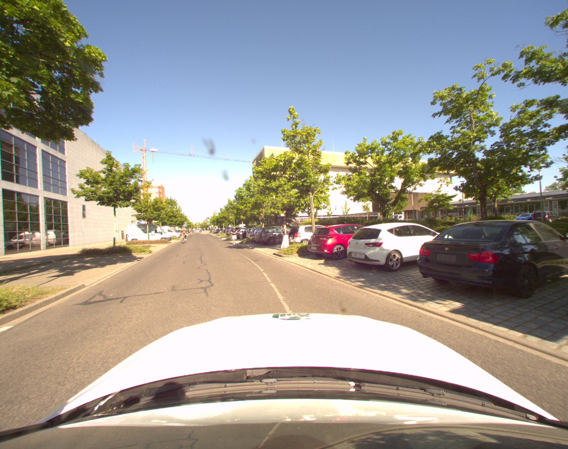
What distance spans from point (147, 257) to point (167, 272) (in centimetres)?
785

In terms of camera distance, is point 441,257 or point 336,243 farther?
point 336,243

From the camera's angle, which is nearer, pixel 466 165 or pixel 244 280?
pixel 244 280

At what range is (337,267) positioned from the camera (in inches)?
327

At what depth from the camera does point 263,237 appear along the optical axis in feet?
61.1

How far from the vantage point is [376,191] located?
19851 millimetres

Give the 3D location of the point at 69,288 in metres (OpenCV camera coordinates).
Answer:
(-6.15, 1.80, 6.78)

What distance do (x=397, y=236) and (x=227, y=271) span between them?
5947 mm

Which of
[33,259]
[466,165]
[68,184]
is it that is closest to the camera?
[466,165]

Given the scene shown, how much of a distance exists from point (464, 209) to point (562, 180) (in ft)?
108

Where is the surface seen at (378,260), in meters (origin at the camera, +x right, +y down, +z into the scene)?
(2.89, 1.07, 7.02)

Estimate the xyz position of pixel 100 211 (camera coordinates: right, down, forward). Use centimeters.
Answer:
(-2915, -199, 3752)

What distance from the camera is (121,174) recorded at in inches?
631

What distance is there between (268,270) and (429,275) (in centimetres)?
511

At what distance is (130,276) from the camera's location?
8.47m

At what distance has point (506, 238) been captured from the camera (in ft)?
14.4

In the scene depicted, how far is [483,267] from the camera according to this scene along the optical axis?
4.14 metres

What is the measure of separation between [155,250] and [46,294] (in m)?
15.4

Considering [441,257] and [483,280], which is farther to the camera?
[441,257]

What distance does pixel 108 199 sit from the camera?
16051 millimetres

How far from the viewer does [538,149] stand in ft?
40.7

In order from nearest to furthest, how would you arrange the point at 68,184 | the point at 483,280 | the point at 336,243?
1. the point at 483,280
2. the point at 336,243
3. the point at 68,184

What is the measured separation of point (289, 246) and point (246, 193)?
12.8 m
